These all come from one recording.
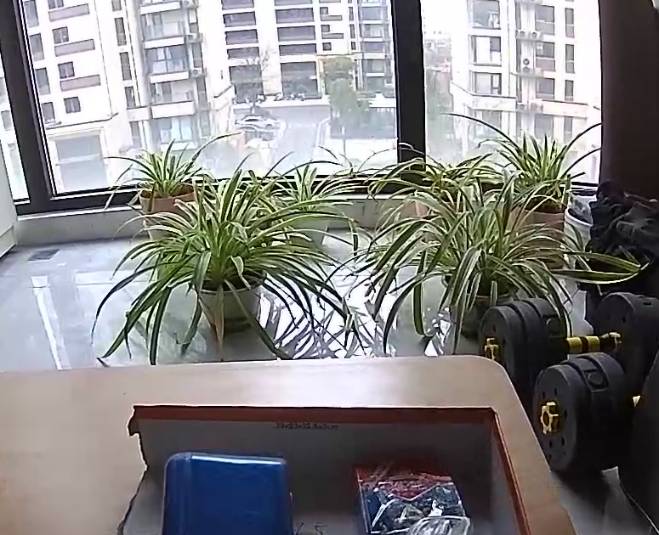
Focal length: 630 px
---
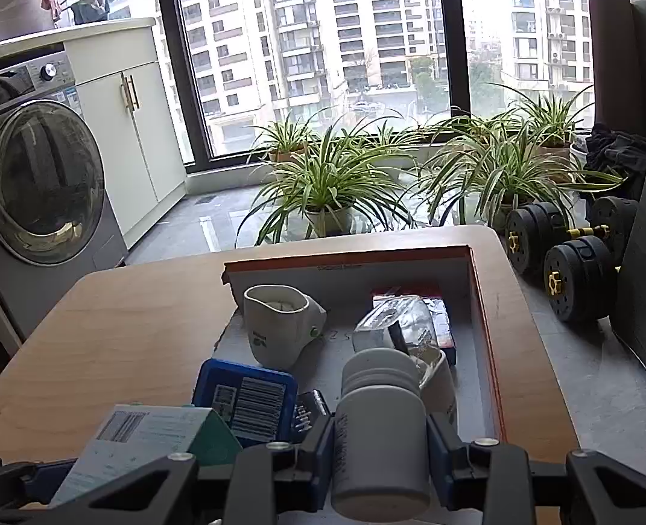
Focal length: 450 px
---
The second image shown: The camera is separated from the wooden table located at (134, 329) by 46 cm.
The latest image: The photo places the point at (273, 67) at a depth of 190 cm.
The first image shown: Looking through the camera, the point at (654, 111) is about 155 cm away.
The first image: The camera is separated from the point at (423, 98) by 189 cm.
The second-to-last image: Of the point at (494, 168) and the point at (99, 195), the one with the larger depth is the point at (99, 195).
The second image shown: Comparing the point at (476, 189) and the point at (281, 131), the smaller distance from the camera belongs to the point at (476, 189).
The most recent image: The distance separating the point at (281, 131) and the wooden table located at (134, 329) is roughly 142 cm.
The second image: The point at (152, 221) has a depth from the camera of 183 cm.
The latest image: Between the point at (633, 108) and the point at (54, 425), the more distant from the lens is the point at (633, 108).
